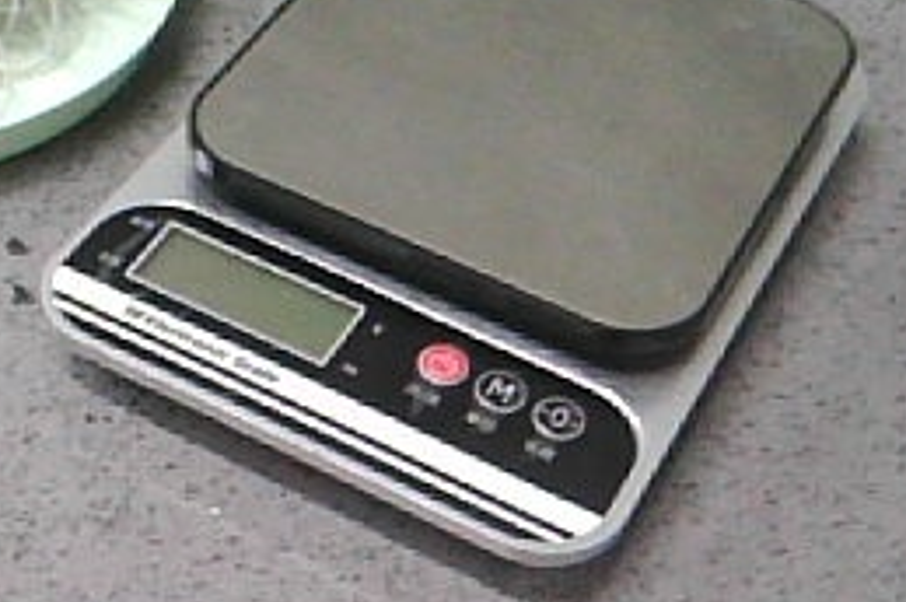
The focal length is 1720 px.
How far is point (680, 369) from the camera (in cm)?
39.8
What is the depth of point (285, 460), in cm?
40.4
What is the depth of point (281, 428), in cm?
38.3
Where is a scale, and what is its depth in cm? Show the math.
Position in the image: (453, 243)
Edge pixels: (236, 59), (730, 339)
Apparent size = sqrt((730 - 236)^2 + (339 - 59)^2) = 568 px
True size: about 14.0 cm
Depth = focal length * true size / apparent size = 1720 * 14.0 / 568 = 42.4 cm
